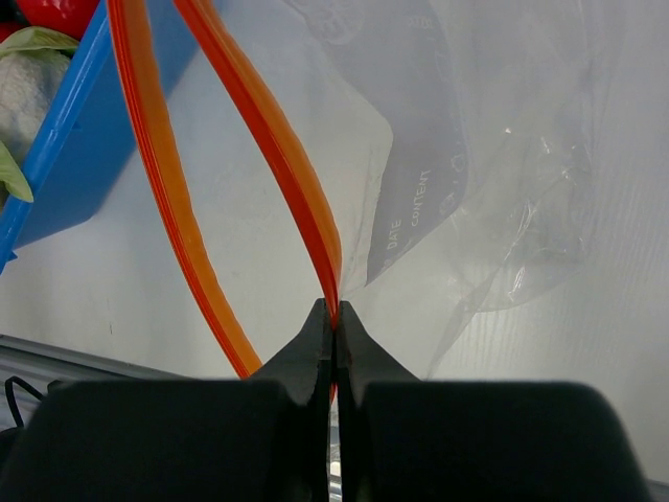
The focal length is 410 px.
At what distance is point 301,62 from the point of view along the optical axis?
336 millimetres

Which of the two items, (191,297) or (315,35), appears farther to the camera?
(191,297)

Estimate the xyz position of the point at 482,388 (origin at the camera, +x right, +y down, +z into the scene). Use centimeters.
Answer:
(1.2, 1.1, 3.4)

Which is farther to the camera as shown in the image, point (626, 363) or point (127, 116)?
point (127, 116)

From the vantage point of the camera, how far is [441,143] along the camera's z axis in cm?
31.7

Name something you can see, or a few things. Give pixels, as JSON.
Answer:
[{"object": "clear bag", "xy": [502, 157]}, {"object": "orange zipper strip", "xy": [283, 157]}]

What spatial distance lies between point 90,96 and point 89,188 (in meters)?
0.137

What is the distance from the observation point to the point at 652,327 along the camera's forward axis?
303 mm

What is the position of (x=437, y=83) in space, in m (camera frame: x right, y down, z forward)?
(0.074, -0.130, 0.307)

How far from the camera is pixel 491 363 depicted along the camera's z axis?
1.152 ft

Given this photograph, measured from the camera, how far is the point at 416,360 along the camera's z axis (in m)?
0.373

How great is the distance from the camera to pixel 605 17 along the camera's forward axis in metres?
0.265

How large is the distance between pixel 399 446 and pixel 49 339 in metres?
0.649

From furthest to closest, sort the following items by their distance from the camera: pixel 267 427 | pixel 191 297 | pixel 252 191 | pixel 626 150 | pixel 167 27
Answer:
pixel 191 297
pixel 252 191
pixel 167 27
pixel 626 150
pixel 267 427

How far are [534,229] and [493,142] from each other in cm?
7.3

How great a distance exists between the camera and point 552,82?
0.283 meters

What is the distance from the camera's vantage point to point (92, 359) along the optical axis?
0.521 metres

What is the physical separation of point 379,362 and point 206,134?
0.349 meters
